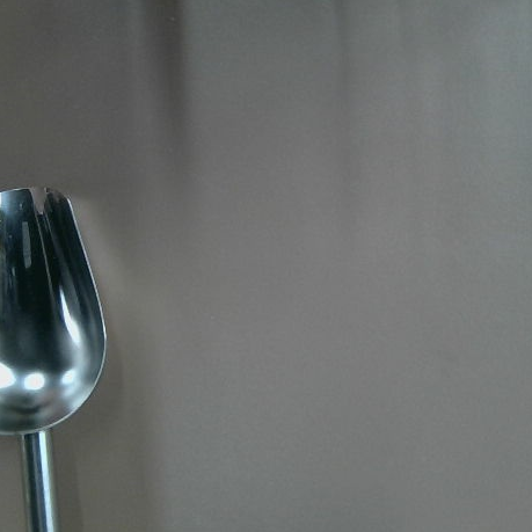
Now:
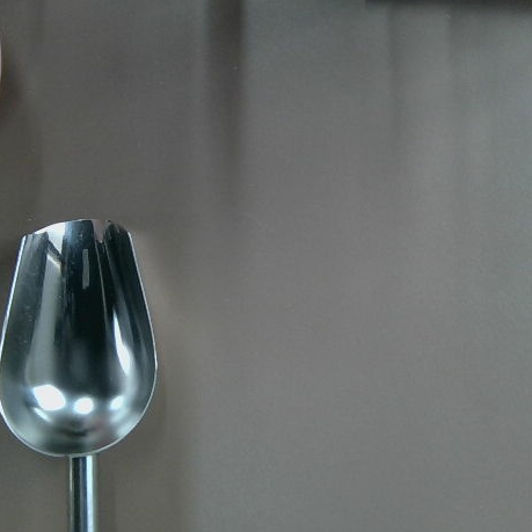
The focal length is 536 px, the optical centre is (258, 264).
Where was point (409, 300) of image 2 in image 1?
[365, 256]
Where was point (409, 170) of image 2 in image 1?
[360, 121]
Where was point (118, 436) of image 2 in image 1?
[72, 409]
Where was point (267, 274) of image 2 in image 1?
[218, 236]
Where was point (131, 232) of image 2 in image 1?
[72, 199]
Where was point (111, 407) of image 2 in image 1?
[64, 381]
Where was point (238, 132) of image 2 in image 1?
[180, 88]
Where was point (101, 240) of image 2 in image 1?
[41, 211]
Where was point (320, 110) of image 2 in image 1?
[265, 61]
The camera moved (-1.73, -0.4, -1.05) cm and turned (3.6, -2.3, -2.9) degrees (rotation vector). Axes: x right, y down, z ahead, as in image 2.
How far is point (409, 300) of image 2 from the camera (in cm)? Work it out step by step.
In image 1: (365, 256)
Lens distortion: small
Corrected for the turn = (365, 256) rotated by (-3.6, 2.3, 2.9) degrees = (387, 296)
Parallax in x = 387 − 409 = -22 px
Pixels from centre = 387 − 258 = 129 px
Depth = (focal length × move right − pixels from centre × move ahead) ÷ parallax = (536 × (-1.73) − 129 × (-1.05)) ÷ (-22) = (-927.28 − (-135.45)) ÷ (-22) = -791.83 ÷ (-22) = 36.0 cm
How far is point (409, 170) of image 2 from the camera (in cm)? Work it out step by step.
In image 1: (360, 121)
Lens distortion: small
Corrected for the turn = (360, 121) rotated by (-3.6, 2.3, 2.9) degrees = (387, 161)
Parallax in x = 387 − 409 = -22 px
Pixels from centre = 387 − 258 = 129 px
Depth = (focal length × move right − pixels from centre × move ahead) ÷ parallax = (536 × (-1.73) − 129 × (-1.05)) ÷ (-22) = (-927.28 − (-135.45)) ÷ (-22) = -791.83 ÷ (-22) = 36.0 cm
